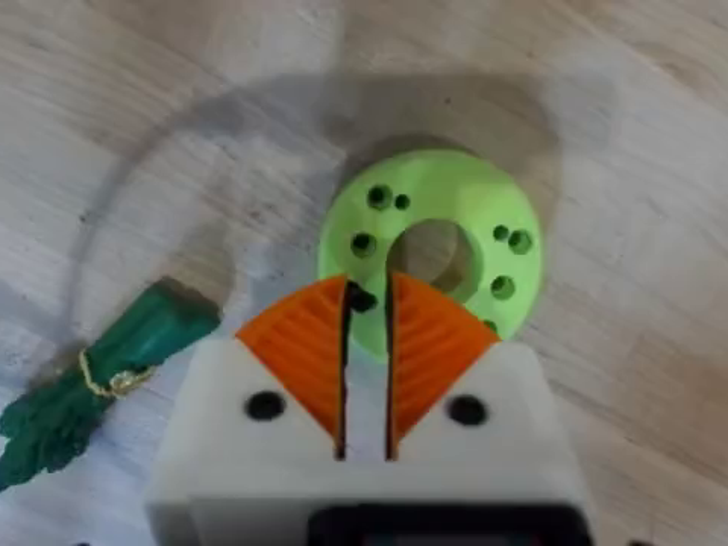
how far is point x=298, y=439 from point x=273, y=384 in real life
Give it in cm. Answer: 2.4 centimetres.
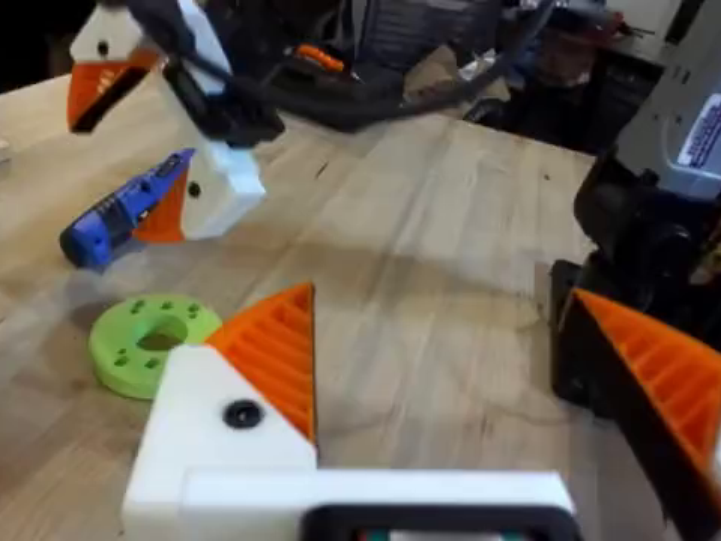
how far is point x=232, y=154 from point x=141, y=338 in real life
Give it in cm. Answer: 14.8 centimetres.
